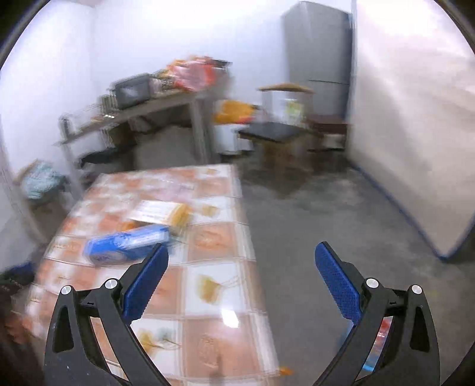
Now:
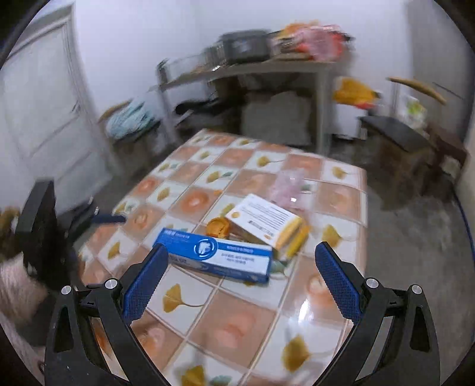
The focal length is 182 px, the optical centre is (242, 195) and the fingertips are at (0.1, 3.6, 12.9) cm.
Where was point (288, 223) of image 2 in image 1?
[174, 208]
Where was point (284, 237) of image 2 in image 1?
[173, 217]
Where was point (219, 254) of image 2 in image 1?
[130, 240]
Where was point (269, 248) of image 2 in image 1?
[163, 225]
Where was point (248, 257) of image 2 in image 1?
[151, 234]
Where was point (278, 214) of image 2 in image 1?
[166, 206]
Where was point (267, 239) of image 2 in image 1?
[161, 221]
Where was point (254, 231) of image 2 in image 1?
[151, 220]
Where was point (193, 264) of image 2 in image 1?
[114, 256]
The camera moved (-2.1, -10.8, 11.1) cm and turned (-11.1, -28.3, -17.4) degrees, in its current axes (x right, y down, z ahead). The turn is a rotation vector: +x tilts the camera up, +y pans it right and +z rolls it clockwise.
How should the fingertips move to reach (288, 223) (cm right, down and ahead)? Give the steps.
Match in image 1: (174, 208)
Lens distortion: small
With the camera's turn undone = (174, 208) rotated by (11.1, 28.3, 17.4) degrees = (270, 166)
Parallax in y = 166 - 223 = -57 px
Pixels from centre = 166 - 195 = -29 px
Depth = (focal length * move down - pixels from centre * move ahead) / parallax = (182 * (-10.8) - (-29) * 11.1) / (-57) = (-1965.6 - (-321.9)) / (-57) = -1643.7 / (-57) = 28.8 cm
Right of the camera: about 7.6 cm
Down from the camera: about 4.6 cm
Offset = (right, down, depth) - fingertips = (7.6, 4.6, 28.8) - (0.1, 3.6, 12.9) = (7.5, 1.0, 15.9) cm
If I closed now, would that point be between the fingertips? no
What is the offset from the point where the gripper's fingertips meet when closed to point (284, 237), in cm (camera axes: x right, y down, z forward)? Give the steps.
Match in image 1: (173, 217)
Lens distortion: small
With the camera's turn undone = (173, 217) rotated by (11.1, 28.3, 17.4) degrees = (267, 174)
Parallax in y = 174 - 237 = -63 px
Pixels from centre = 174 - 195 = -21 px
Depth = (focal length * move down - pixels from centre * move ahead) / parallax = (182 * (-10.8) - (-21) * 11.1) / (-63) = (-1965.6 - (-233.1)) / (-63) = -1732.5 / (-63) = 27.5 cm
Right of the camera: about 6.6 cm
Down from the camera: about 6.7 cm
Offset = (right, down, depth) - fingertips = (6.6, 6.7, 27.5) - (0.1, 3.6, 12.9) = (6.5, 3.1, 14.6) cm
If I closed now, would that point be between the fingertips? no
